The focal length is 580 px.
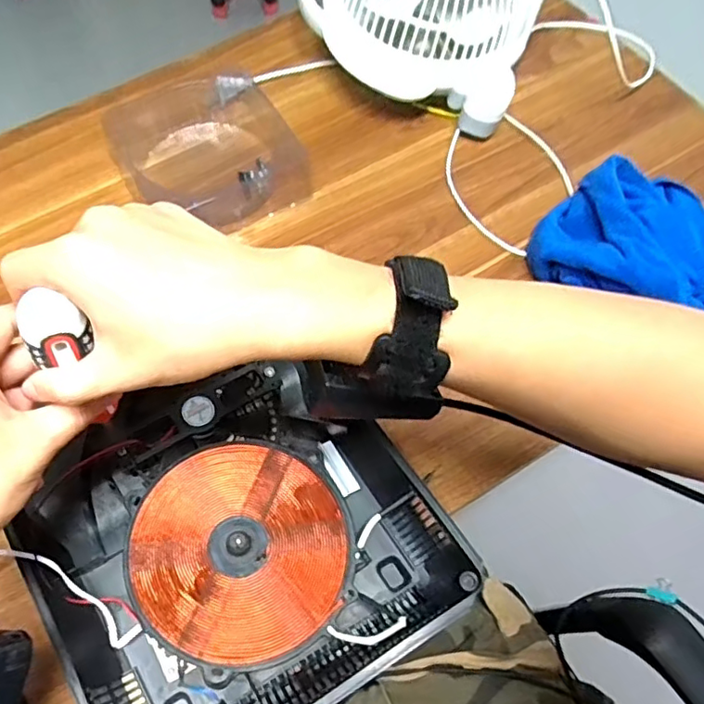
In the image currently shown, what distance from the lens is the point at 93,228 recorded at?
0.840 ft

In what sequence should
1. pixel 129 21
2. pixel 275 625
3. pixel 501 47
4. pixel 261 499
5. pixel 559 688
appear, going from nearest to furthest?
1. pixel 275 625
2. pixel 261 499
3. pixel 559 688
4. pixel 501 47
5. pixel 129 21

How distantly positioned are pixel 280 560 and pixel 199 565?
56 mm

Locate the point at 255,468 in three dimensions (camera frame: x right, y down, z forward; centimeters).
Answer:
(-7.3, 8.8, 41.8)

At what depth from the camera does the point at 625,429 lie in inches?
10.75

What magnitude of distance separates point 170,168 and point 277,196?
12.3 centimetres

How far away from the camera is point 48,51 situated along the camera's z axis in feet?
7.014

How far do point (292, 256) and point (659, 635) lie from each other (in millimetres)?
493

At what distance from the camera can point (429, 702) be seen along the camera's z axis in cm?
52.9

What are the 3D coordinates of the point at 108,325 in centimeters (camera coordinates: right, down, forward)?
(-11.0, -1.1, 25.3)

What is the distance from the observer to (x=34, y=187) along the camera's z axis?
616mm

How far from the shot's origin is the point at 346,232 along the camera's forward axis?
2.029 ft

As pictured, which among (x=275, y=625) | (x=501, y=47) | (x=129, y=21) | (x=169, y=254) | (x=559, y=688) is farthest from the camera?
(x=129, y=21)

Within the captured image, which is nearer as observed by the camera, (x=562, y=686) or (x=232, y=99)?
(x=562, y=686)

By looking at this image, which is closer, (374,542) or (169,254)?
(169,254)

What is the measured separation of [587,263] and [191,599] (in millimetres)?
428

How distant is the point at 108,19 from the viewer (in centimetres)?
213.1

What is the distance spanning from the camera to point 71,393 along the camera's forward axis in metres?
0.266

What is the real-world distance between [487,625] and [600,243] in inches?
14.84

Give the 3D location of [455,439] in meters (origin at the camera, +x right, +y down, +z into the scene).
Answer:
(0.083, 0.075, 0.492)

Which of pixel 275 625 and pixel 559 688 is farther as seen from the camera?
pixel 559 688

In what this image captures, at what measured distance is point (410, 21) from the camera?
2.126ft

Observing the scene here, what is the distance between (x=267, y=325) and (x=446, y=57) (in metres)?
0.522
